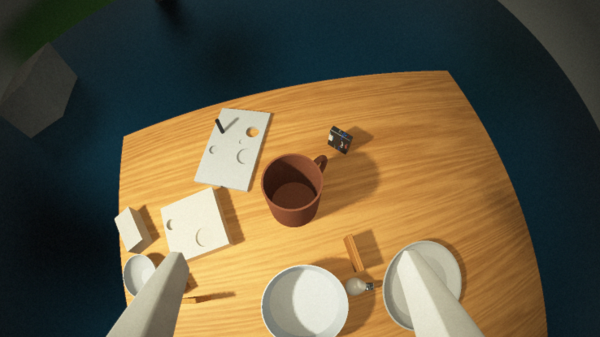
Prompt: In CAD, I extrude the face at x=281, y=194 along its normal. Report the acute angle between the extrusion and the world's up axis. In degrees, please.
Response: 0 degrees

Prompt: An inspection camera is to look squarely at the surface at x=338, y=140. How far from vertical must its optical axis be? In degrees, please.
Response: 90 degrees

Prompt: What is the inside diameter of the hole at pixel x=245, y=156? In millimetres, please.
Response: 36 millimeters

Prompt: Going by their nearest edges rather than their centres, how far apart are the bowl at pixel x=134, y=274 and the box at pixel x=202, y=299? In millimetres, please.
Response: 65 millimeters

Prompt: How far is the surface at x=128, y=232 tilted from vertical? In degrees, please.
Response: 90 degrees

